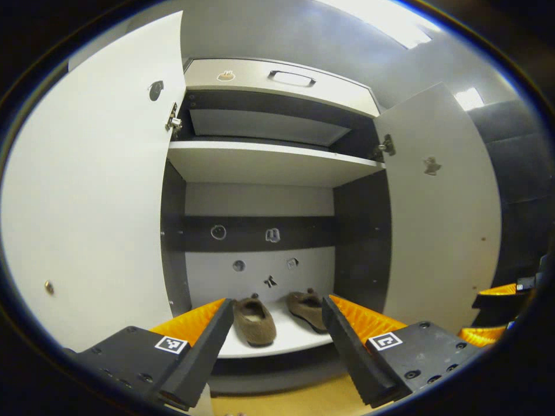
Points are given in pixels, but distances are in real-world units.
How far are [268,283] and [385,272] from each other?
345 millimetres

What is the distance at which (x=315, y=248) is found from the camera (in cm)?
59.5

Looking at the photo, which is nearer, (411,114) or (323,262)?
(411,114)

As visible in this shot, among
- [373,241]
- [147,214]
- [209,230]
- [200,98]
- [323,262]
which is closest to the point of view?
[147,214]

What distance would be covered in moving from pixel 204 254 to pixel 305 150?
1.378ft

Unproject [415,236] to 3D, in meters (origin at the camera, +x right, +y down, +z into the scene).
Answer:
(0.284, 0.064, 0.305)

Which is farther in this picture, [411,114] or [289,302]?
[289,302]

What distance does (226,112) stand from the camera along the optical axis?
0.438m

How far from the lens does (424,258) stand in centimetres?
27.3

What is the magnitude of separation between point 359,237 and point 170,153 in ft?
1.763

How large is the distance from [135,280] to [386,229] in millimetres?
492

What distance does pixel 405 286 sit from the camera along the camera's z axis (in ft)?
0.996

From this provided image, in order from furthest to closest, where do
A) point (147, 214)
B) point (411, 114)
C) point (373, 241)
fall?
point (373, 241), point (411, 114), point (147, 214)

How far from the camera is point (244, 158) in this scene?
1.267ft

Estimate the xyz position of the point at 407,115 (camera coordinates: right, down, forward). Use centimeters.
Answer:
(29.9, -24.4, 30.6)

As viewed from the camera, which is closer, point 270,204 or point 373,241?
point 373,241

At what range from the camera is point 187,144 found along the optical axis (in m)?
0.313

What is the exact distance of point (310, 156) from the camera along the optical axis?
1.265 feet

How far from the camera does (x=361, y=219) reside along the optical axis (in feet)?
1.626

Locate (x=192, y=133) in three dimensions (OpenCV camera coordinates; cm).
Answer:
(-26.2, -26.5, 49.7)

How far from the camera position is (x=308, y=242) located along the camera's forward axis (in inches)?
23.33

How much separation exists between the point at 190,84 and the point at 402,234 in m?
0.615

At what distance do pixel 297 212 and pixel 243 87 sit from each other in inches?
17.41
